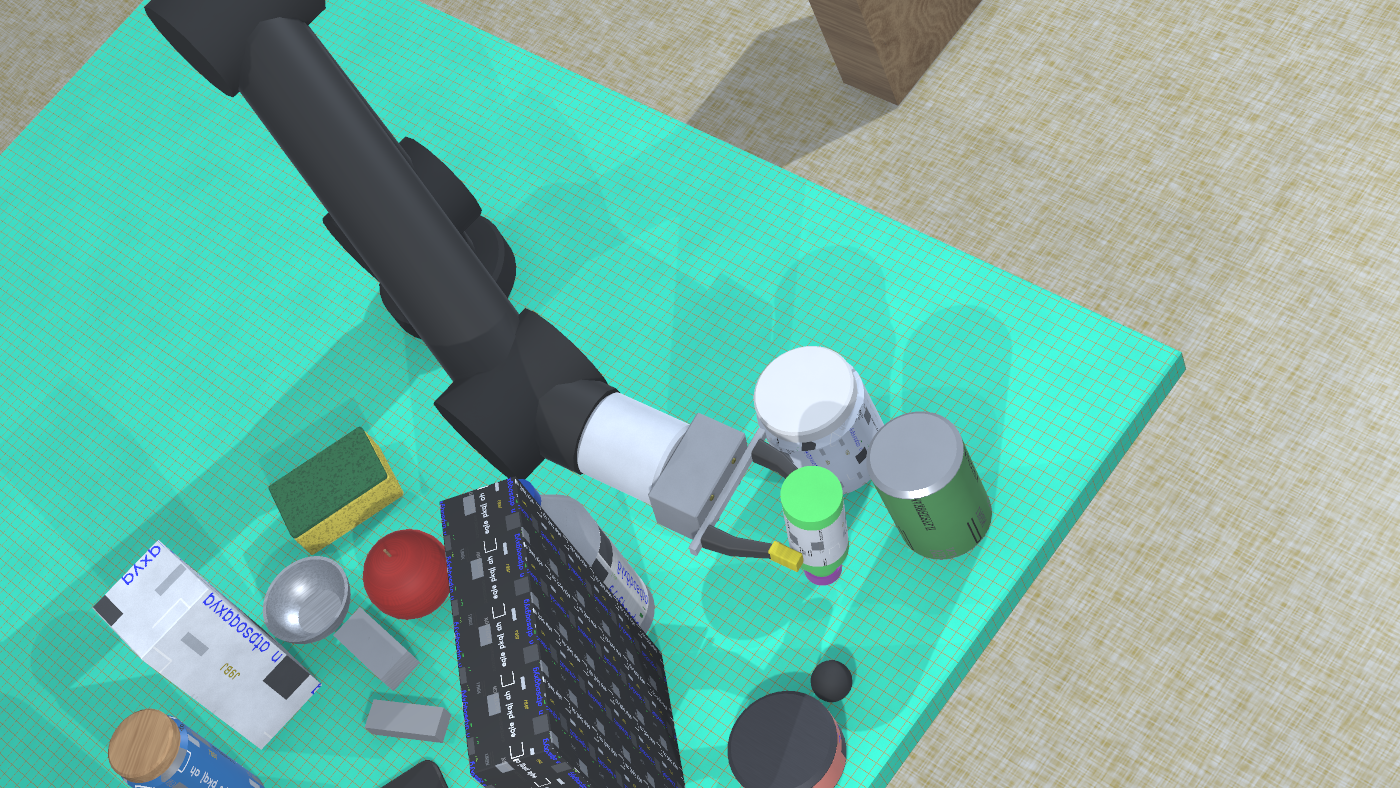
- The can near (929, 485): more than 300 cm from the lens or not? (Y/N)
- N.
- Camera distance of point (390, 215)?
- 161 cm.
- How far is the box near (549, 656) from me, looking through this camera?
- 136 cm.
